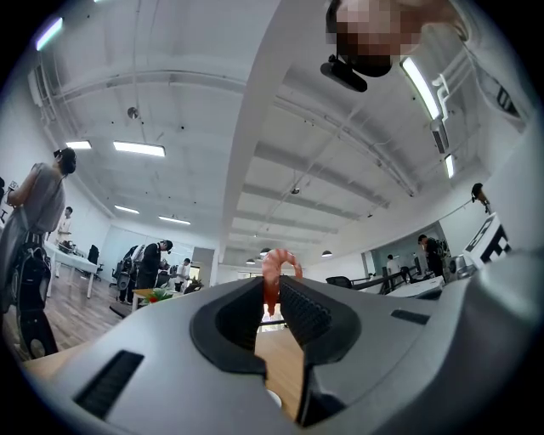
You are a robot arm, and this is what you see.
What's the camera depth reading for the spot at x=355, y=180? 3.4 metres.
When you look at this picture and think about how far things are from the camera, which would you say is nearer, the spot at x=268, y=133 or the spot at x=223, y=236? The spot at x=268, y=133.
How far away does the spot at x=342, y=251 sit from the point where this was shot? 6.1 metres.
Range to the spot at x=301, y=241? 7.3 metres.
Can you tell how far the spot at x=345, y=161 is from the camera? 2.8 metres.
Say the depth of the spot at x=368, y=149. 2.1 metres.
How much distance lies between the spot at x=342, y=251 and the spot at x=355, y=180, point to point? 4.2 metres.
